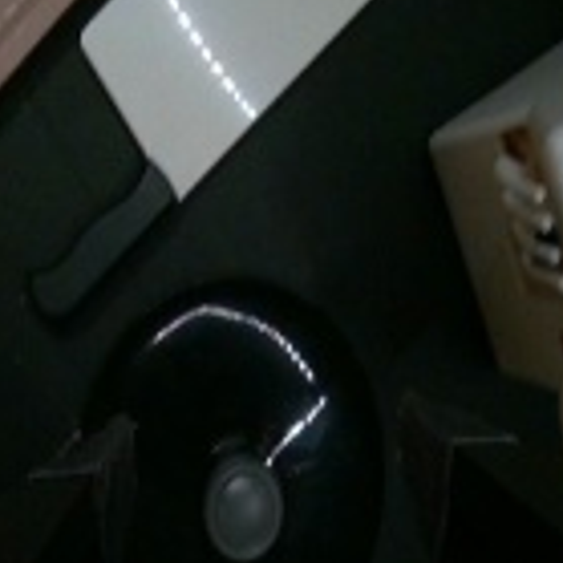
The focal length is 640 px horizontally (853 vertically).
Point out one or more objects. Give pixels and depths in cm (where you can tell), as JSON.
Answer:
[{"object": "cleaver", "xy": [212, 58], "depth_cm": 22.1}, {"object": "small knob", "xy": [236, 496]}]

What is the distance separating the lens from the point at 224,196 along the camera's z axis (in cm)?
22.4

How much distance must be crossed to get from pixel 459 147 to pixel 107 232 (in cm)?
11.8

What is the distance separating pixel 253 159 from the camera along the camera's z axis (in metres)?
0.227

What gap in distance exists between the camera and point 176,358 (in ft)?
0.710

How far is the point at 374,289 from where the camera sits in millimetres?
237

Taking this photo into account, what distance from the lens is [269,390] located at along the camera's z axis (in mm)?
222

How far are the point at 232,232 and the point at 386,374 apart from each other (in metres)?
0.069

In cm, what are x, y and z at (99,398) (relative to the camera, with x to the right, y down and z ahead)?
(-6.3, 3.0, 21.4)

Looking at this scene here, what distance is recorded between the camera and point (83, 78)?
0.702 ft

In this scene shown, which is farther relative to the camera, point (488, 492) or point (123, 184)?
point (123, 184)

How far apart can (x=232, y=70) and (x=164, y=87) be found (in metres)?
0.024

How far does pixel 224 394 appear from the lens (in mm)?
218

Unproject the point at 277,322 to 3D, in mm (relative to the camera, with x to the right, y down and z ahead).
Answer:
(-2, 11, 224)

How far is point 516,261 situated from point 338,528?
93 millimetres

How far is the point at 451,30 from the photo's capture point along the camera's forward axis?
0.794ft

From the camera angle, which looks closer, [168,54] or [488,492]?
[488,492]
